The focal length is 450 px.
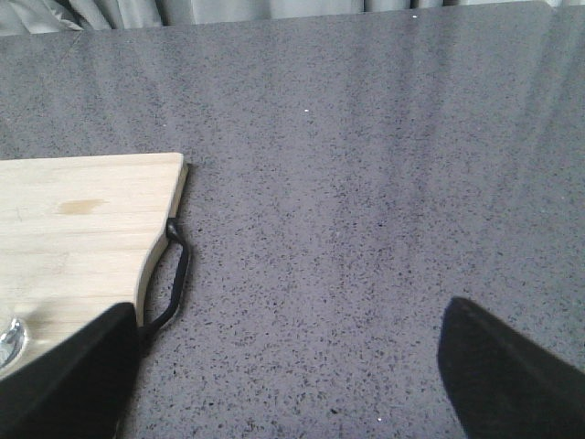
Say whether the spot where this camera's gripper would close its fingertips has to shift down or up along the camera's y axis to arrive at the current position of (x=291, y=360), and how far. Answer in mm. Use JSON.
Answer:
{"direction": "down", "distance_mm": 63}

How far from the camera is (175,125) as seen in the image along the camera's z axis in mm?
480

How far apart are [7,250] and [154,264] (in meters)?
0.112

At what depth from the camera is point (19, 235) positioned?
353 millimetres

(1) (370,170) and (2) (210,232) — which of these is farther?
(1) (370,170)

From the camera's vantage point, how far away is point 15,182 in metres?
0.400

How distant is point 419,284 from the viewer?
12.46 inches

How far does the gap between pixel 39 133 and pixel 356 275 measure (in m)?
0.379

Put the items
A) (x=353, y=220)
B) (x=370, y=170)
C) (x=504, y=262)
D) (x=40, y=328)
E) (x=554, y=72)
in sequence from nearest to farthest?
(x=40, y=328), (x=504, y=262), (x=353, y=220), (x=370, y=170), (x=554, y=72)

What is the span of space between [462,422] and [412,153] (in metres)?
0.338

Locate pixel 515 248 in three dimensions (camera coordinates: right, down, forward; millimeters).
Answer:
(163, 28, 334)

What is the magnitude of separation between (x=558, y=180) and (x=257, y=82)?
1.089 ft

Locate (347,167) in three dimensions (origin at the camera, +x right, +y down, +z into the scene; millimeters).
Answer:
(48, -39, 412)

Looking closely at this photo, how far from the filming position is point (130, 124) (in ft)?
1.592

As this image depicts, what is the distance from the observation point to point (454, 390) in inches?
4.25

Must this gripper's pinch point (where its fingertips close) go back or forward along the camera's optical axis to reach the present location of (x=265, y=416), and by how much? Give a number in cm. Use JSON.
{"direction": "forward", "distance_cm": 14.3}

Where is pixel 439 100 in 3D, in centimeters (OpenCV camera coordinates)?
(15.3, -11.7, 48.0)

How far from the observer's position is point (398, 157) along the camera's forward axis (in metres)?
0.416

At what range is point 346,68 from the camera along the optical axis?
21.31 inches

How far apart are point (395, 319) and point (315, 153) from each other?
189mm

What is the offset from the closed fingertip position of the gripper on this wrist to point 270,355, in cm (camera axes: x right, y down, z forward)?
(-1.7, 6.1, 16.9)

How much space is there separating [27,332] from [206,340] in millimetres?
114

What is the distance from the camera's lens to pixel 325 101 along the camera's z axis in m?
0.494

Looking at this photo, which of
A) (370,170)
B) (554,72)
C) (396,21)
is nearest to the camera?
(370,170)

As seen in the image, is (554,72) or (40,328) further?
(554,72)

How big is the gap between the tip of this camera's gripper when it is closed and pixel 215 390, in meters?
0.181
